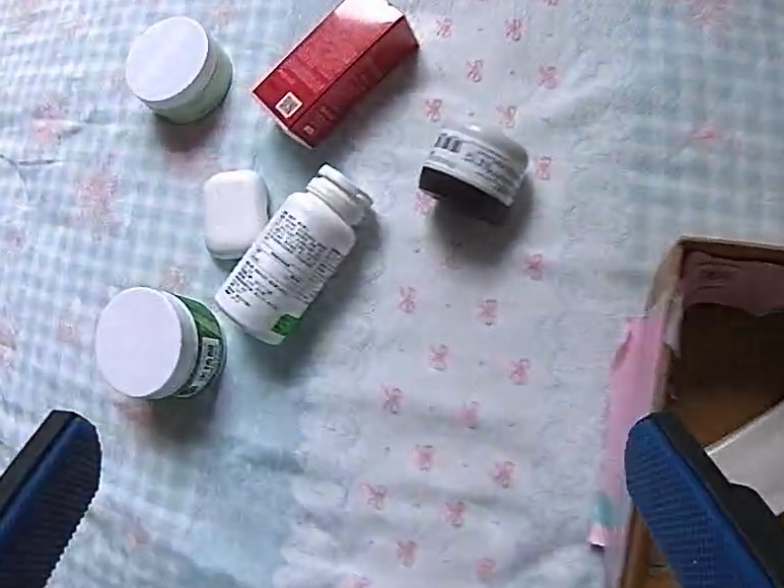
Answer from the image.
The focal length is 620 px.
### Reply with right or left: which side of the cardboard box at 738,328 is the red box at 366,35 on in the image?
left

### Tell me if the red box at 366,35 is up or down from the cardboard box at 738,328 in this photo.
up

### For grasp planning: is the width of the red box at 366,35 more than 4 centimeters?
yes

